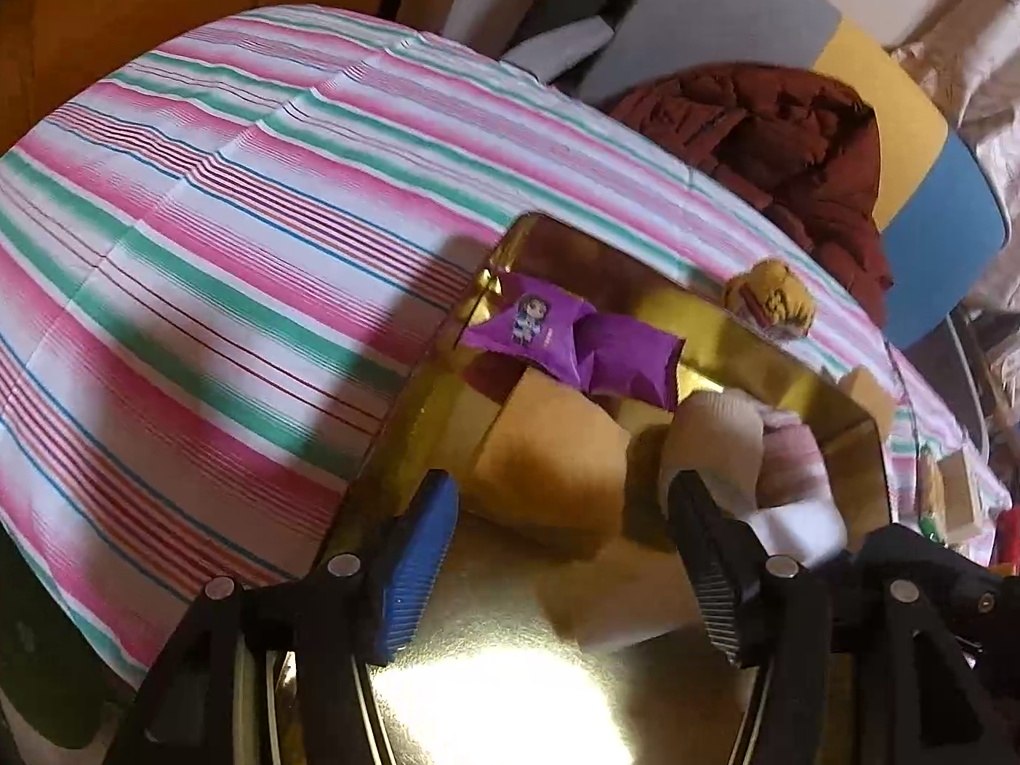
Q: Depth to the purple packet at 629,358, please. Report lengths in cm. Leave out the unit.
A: 20.6
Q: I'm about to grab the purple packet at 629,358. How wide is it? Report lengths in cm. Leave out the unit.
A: 5.0
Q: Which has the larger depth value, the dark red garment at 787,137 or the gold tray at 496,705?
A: dark red garment
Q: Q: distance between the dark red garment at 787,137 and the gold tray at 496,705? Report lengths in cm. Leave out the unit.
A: 91.1
